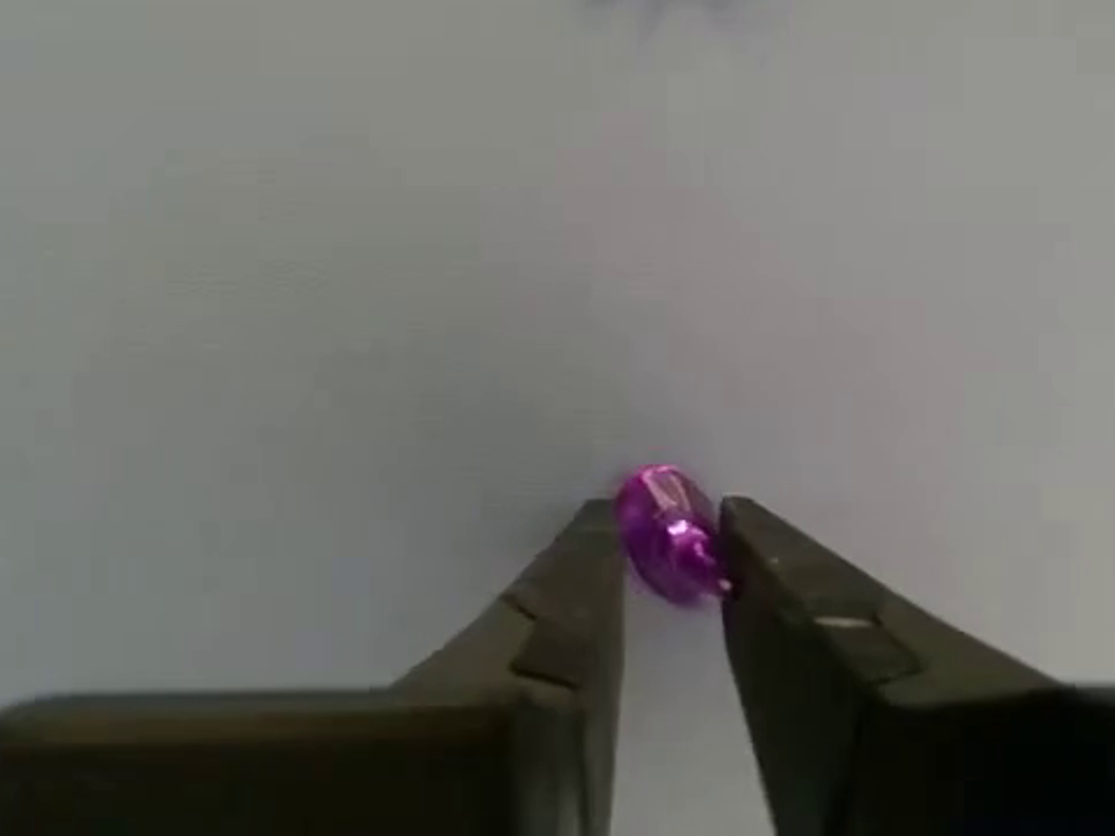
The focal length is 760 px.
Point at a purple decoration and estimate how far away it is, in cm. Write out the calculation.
Location: (663, 507)
Edge pixels: (652, 465), (687, 605)
Apparent size = √((687 - 652)² + (605 - 465)²) = 144 px
True size ≈ 2.0 cm
Distance = focal length · true size / apparent size = 760 · 2.0 / 144 = 10.6 cm
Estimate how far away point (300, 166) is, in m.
0.10
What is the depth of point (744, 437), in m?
0.11
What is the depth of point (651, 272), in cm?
10.5
